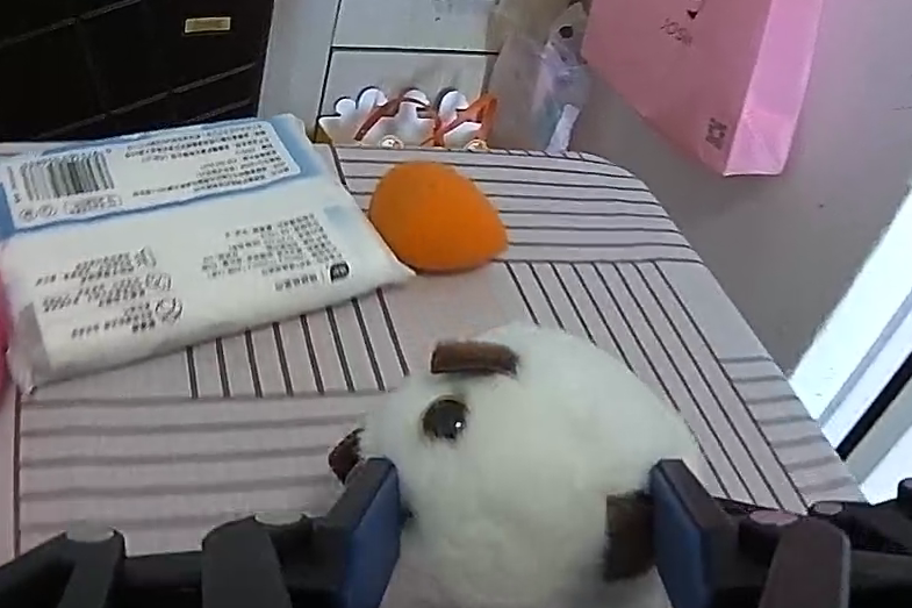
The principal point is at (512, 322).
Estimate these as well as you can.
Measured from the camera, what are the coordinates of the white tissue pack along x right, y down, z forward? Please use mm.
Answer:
-120, -10, 249
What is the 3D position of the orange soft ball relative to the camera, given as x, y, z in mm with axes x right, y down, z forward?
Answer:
-29, -23, 298
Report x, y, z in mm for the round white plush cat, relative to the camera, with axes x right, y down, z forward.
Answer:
1, 28, 146
